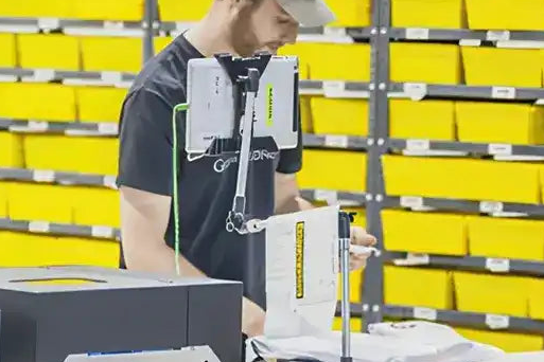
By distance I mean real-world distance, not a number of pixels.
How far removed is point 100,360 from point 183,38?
2.18 metres

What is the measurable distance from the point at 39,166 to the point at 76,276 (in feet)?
32.2

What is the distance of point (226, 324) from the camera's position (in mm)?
5248

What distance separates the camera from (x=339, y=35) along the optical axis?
13.7 meters

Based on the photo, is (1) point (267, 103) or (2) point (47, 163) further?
(2) point (47, 163)

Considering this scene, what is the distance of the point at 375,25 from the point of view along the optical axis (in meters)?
13.5

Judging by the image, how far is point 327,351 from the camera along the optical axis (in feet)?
20.2

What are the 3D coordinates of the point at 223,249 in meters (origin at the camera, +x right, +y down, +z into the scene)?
(-0.12, 0.16, 6.80)

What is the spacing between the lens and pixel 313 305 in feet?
19.1

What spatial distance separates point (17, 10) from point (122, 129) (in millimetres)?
8490

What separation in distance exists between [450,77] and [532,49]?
48 cm

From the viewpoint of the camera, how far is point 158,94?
666 centimetres

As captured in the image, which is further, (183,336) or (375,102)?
(375,102)

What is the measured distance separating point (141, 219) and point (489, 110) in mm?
6628

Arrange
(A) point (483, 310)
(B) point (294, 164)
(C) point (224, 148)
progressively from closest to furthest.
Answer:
(C) point (224, 148) < (B) point (294, 164) < (A) point (483, 310)

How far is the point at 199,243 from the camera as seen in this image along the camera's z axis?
682 centimetres

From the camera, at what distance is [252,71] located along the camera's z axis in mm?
6031

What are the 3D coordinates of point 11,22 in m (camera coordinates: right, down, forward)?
(-1.39, -0.85, 15.19)

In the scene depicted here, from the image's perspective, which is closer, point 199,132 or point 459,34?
point 199,132

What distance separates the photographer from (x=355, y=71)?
1351 cm

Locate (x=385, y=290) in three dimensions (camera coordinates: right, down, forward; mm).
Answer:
(540, 522, 13549)

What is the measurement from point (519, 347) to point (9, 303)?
27.4 feet

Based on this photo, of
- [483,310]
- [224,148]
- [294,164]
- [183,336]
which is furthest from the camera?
[483,310]
